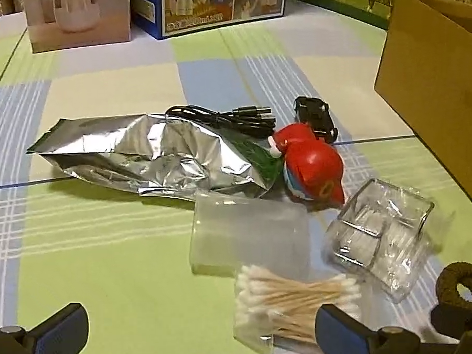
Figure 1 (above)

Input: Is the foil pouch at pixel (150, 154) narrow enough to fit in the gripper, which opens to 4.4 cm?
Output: no
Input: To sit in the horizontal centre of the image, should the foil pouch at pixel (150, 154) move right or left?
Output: right
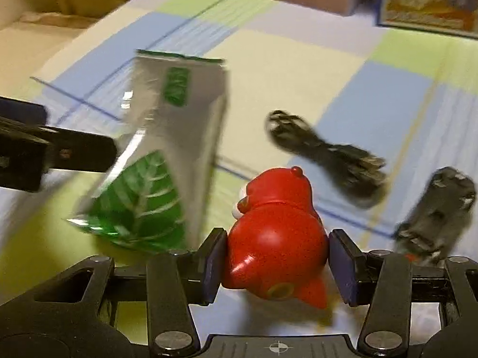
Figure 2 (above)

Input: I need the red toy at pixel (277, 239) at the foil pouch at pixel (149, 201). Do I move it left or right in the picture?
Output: left
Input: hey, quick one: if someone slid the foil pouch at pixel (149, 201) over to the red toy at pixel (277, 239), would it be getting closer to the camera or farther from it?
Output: closer
